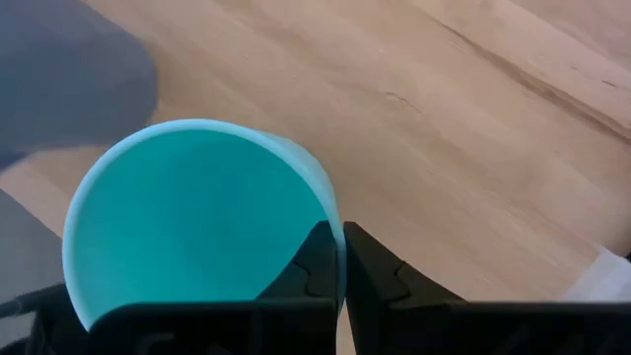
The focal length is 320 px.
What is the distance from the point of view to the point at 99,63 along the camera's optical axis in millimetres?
204

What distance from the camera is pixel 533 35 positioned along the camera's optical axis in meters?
0.296

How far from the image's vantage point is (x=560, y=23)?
295mm

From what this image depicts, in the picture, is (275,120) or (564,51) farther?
(564,51)

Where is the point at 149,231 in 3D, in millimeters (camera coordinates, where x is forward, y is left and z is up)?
(122, 63, -20)

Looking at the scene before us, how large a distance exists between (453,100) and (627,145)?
158 millimetres

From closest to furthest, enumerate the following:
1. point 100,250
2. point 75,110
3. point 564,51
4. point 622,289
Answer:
1. point 100,250
2. point 622,289
3. point 75,110
4. point 564,51

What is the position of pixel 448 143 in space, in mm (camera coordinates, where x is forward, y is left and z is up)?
(169, -71, 19)

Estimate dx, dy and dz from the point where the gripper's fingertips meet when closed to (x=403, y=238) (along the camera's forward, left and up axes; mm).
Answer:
(68, -39, -13)

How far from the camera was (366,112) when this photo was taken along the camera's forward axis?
176 mm

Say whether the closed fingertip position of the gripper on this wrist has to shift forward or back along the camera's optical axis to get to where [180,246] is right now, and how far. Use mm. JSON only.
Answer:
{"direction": "forward", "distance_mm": 24}

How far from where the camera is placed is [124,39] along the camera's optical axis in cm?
19.9

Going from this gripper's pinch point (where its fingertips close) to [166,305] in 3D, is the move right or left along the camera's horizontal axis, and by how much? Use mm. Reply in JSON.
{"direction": "left", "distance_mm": 27}

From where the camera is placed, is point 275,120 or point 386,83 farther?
point 386,83

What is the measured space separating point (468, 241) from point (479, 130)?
0.180 metres

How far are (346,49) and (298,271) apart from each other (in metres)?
0.293

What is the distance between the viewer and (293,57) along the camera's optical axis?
0.594ft

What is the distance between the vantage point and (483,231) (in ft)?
0.552

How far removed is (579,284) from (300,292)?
0.173 meters

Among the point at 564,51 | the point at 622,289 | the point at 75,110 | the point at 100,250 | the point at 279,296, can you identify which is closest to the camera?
the point at 279,296

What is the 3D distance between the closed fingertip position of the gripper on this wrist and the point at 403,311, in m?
0.054

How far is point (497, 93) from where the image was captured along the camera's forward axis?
1.003 feet

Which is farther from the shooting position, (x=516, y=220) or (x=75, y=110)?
(x=75, y=110)

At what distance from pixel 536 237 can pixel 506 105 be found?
188 mm

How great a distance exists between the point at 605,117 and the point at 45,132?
45.9cm

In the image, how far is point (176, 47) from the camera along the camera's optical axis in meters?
0.194

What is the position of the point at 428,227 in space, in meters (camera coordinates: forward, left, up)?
(0.174, -0.063, -0.026)
